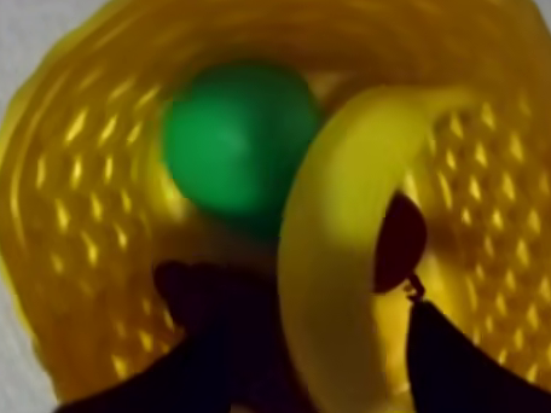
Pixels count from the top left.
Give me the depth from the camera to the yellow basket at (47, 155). 13.6 cm.
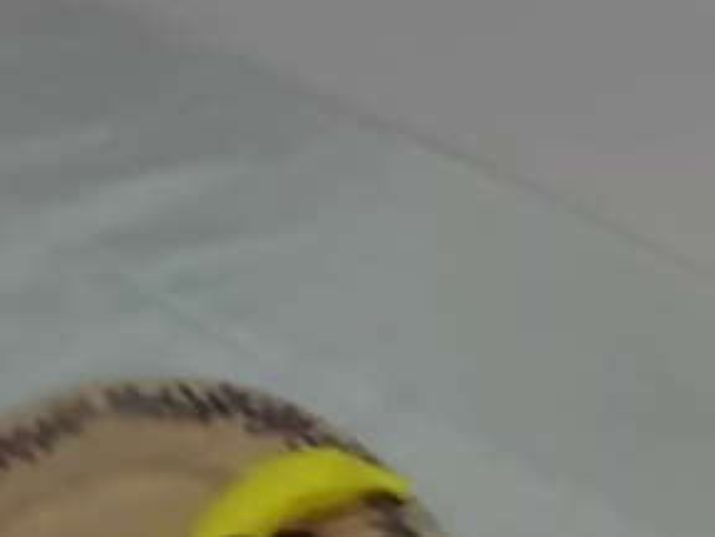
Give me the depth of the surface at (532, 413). 52.4 cm.
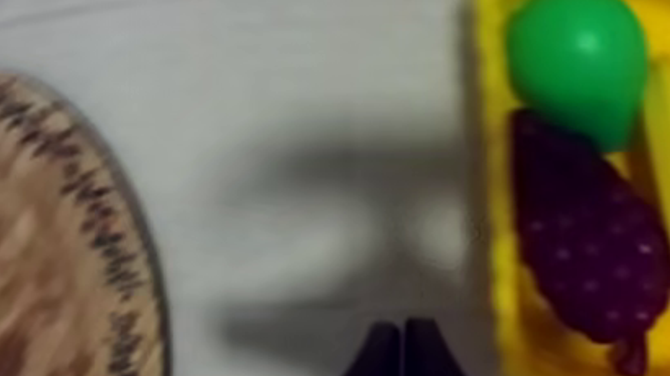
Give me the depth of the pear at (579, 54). 24.6 cm.
